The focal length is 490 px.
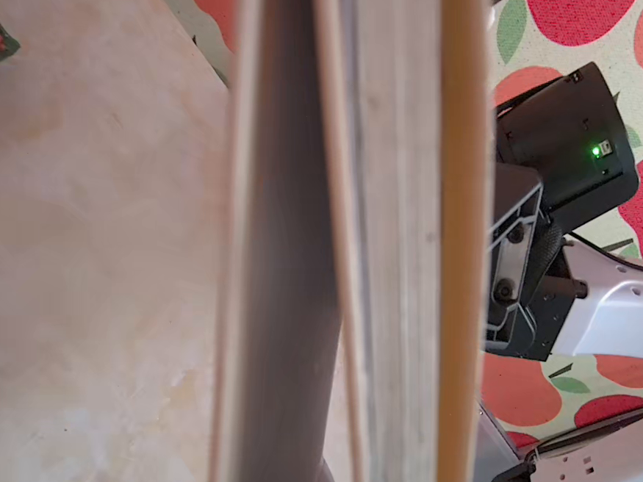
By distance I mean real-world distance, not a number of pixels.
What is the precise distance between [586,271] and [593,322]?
0.030 meters

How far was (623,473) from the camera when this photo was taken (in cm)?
40.2

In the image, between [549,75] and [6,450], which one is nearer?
[6,450]

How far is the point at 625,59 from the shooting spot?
1.785 ft

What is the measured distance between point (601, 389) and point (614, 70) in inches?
18.67

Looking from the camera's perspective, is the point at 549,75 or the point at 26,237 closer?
the point at 26,237

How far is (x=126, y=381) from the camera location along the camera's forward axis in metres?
0.347

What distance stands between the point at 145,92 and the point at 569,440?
0.813 m

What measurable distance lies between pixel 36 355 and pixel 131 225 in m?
0.129

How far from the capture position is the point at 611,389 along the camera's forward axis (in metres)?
0.741

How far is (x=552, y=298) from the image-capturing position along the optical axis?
0.271m

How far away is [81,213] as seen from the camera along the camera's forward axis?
0.385m

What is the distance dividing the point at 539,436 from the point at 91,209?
0.798 meters

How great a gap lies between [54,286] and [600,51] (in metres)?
0.578

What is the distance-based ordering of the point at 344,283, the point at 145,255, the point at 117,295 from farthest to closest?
the point at 145,255 > the point at 117,295 > the point at 344,283

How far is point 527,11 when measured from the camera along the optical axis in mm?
555

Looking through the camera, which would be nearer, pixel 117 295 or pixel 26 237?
pixel 26 237

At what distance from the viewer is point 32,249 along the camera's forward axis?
0.344m

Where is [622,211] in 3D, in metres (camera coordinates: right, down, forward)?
(0.401, -0.036, 0.615)

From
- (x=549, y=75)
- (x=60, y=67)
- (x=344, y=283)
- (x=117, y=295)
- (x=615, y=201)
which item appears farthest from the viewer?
(x=549, y=75)

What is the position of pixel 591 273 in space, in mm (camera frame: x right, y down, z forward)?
(168, 19, 286)

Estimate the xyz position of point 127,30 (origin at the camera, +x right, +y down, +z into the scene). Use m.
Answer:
(-0.179, -0.183, 0.523)

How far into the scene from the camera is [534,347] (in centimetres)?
26.7
